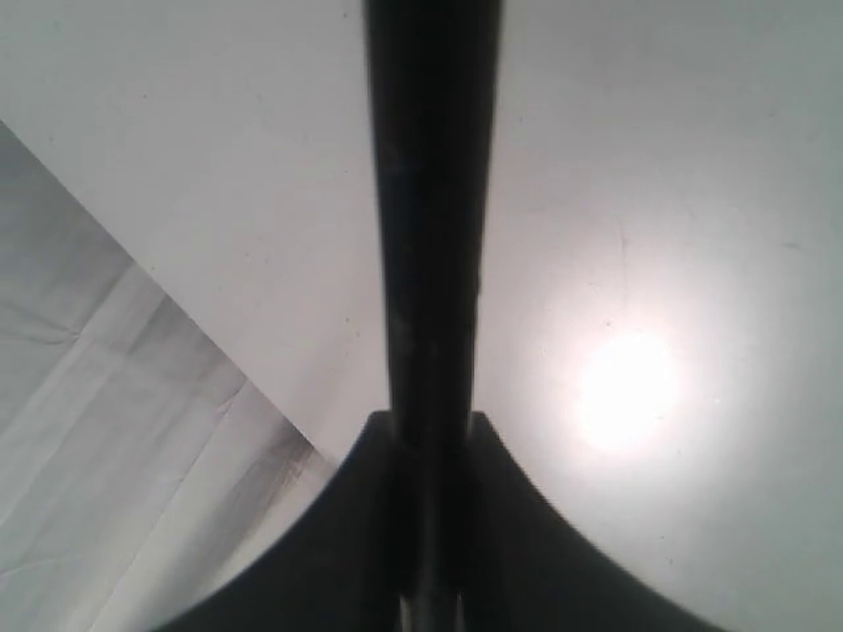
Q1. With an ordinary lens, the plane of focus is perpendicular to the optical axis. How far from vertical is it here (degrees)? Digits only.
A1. 21

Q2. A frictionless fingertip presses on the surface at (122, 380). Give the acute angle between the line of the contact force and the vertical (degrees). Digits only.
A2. 89

